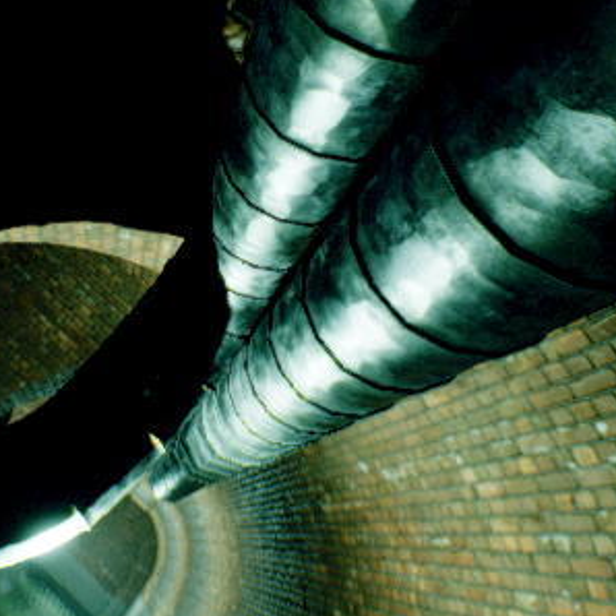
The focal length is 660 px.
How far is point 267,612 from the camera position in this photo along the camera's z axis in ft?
31.5

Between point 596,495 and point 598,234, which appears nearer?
point 598,234

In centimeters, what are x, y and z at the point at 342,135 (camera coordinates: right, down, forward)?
(10, -53, 194)

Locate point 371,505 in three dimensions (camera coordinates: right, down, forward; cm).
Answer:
(48, 154, 586)

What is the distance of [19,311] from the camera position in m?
7.21

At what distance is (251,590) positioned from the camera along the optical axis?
35.4ft

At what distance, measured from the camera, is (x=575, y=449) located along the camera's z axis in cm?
331

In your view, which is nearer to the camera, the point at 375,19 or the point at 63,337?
the point at 375,19

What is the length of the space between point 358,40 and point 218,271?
5.77 feet

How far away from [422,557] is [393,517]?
410 millimetres

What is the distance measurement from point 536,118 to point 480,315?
0.58 m

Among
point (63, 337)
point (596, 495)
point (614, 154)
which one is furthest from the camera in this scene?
point (63, 337)

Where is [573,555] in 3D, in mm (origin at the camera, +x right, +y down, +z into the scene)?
(1237, 1119, 3559)

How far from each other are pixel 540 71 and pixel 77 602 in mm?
32640

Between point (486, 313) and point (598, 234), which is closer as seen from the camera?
point (598, 234)

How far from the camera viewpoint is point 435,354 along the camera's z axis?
1.82 metres

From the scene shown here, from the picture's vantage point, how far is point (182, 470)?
6.32m

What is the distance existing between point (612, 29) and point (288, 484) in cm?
748

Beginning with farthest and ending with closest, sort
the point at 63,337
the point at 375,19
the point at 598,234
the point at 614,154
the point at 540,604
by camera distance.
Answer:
the point at 63,337 > the point at 540,604 > the point at 375,19 > the point at 598,234 > the point at 614,154

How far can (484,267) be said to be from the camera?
4.48ft

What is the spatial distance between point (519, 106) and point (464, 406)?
10.0ft

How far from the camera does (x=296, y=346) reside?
241cm

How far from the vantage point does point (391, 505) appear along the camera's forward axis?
547 cm
